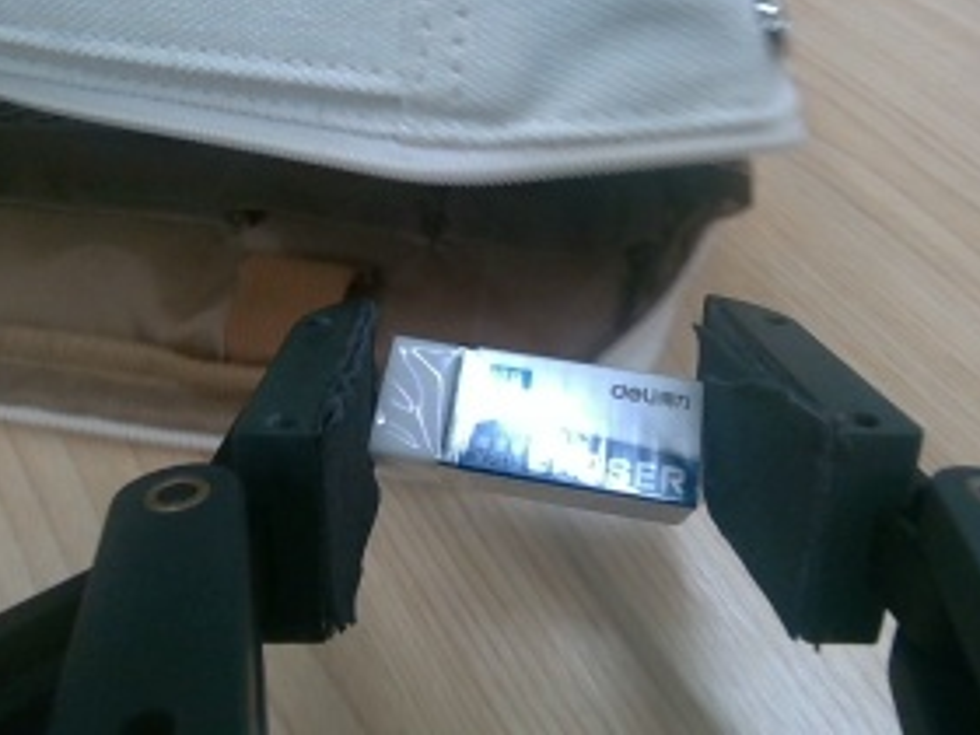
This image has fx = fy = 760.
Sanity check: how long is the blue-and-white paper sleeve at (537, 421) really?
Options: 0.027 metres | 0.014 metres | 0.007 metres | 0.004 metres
0.027 metres
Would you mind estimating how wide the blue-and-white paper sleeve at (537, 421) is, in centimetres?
1.3 centimetres
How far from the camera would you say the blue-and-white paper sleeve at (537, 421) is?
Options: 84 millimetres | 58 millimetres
84 millimetres
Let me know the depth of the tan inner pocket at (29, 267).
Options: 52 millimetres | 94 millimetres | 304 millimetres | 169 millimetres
169 millimetres
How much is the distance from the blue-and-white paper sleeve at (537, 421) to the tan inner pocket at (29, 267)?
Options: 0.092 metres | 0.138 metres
0.138 metres
